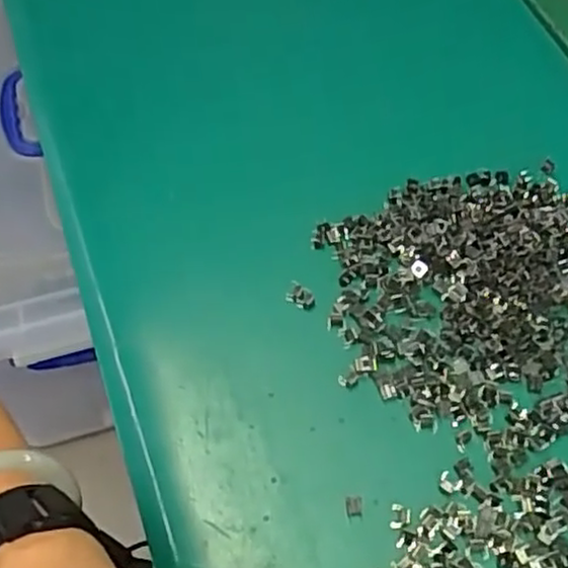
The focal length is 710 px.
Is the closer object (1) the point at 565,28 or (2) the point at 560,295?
(2) the point at 560,295

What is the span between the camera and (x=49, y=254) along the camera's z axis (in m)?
0.77

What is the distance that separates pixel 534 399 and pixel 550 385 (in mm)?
10

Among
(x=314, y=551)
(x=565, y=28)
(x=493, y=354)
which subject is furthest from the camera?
(x=565, y=28)

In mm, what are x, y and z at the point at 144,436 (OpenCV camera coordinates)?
(-58, 65, 300)

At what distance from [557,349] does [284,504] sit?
140 millimetres

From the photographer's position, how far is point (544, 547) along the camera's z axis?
0.27m

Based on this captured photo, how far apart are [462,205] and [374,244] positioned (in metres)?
0.05

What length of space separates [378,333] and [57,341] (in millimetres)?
480

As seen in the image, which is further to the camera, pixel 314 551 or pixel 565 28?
pixel 565 28

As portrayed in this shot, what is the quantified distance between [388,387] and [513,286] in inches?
3.11

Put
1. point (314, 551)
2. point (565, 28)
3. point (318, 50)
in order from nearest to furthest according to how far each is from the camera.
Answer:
point (314, 551) → point (565, 28) → point (318, 50)

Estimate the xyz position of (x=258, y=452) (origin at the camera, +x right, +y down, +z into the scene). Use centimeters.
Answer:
(-1.0, 7.0, 29.4)

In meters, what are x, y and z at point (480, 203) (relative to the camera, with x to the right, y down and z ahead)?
(0.099, -0.040, 0.350)

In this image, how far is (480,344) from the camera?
0.31 meters

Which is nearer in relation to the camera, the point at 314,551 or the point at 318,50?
the point at 314,551

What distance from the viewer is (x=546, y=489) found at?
0.920 ft

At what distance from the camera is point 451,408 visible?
30.0 cm

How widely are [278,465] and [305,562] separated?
1.57 inches

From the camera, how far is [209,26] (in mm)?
535

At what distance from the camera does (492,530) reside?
27.3 cm

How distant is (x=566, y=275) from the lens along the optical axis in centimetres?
32.8

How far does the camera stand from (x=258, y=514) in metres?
0.28
